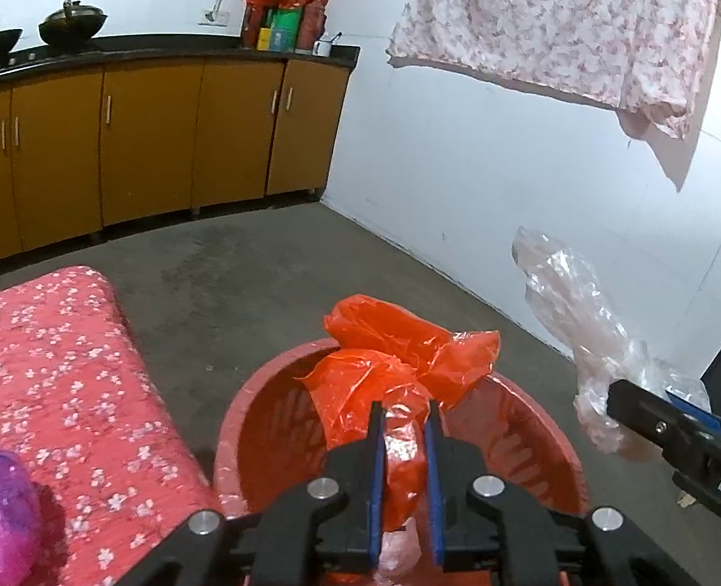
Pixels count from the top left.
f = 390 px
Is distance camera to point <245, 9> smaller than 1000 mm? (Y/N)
N
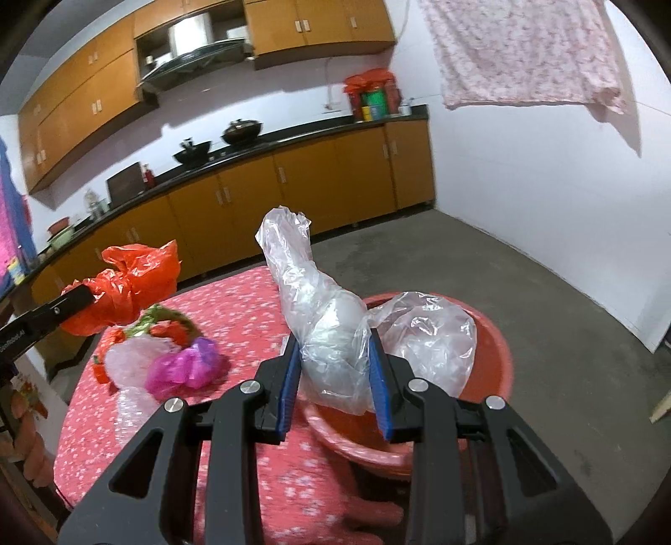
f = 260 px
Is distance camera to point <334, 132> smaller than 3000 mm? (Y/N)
Y
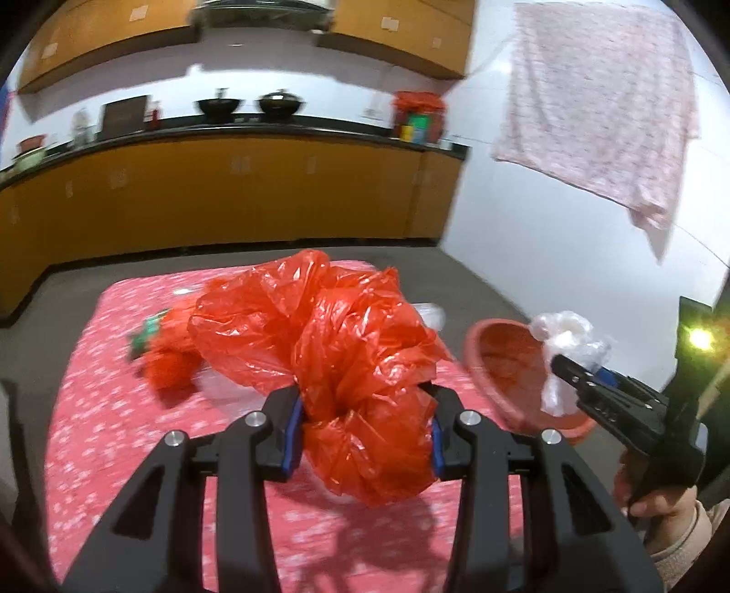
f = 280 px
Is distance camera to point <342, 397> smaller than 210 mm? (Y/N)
Y
